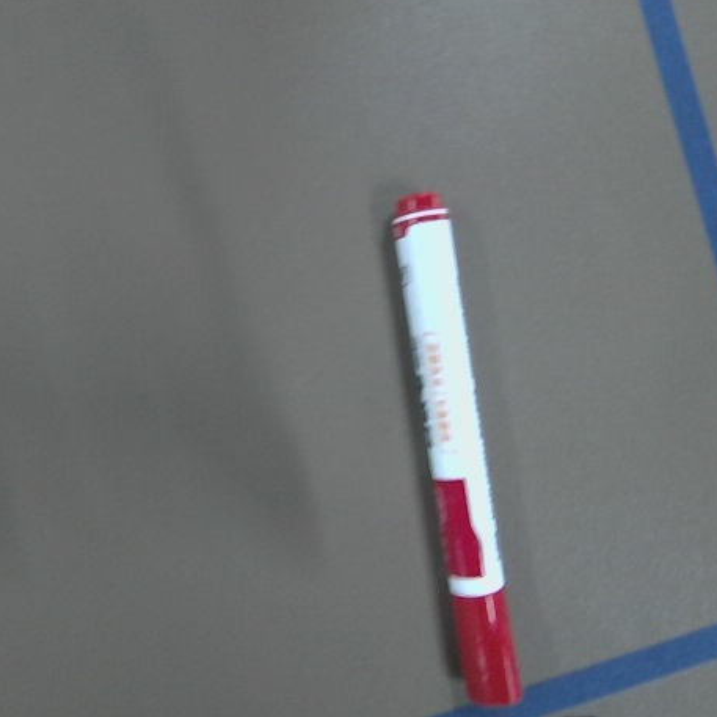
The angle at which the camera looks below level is 84 deg.
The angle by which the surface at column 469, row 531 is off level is 11 deg.
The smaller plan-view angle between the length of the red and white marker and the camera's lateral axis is 81 deg.
